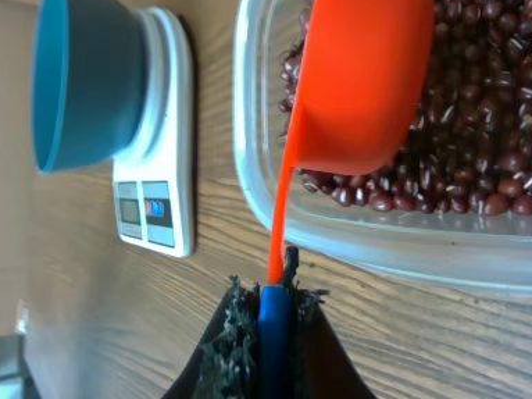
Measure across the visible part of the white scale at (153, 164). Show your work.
Real size ≈ 21.1 cm
Opposite edges: (153, 9), (153, 249)
Apparent size = 249 - 9 = 240 px
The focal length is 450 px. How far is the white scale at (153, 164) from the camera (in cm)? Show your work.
Distance from the camera = focal length * real size / apparent size = 450 * 21.1 / 240 = 39.6 cm
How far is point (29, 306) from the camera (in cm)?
98.2
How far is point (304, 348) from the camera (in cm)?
6.7
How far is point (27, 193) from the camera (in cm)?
107.7
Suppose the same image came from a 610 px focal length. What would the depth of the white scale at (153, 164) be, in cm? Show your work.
Distance from the camera = focal length * real size / apparent size = 610 * 21.1 / 240 = 53.6 cm
